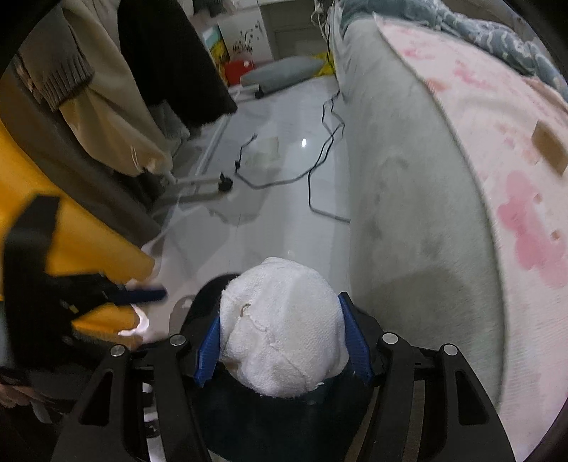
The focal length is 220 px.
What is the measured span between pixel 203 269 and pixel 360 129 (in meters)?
0.516

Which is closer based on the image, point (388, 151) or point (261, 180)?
point (388, 151)

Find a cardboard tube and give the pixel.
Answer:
(548, 149)

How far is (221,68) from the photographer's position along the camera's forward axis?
1.005 meters

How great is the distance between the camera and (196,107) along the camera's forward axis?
387mm

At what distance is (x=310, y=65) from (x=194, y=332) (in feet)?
4.488

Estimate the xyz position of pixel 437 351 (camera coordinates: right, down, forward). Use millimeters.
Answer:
(65, 47, 65)

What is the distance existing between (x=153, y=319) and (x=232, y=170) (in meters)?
0.565

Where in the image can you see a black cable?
(315,166)

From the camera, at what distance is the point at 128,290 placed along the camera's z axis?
15.4cm

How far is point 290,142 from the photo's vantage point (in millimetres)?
749

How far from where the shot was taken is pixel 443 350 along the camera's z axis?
2.37 inches

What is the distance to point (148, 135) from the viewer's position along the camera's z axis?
0.347 metres

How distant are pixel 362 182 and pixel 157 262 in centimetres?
64.3

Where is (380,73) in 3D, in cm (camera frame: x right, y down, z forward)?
(14.1, -24.0, 22.4)

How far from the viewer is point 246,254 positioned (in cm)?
57.7

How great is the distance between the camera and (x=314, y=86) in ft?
3.094

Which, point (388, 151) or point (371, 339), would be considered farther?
point (388, 151)

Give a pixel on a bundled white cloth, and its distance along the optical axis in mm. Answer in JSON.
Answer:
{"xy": [280, 340], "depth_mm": 84}

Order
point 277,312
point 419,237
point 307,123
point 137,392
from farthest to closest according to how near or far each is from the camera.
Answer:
point 307,123, point 419,237, point 277,312, point 137,392
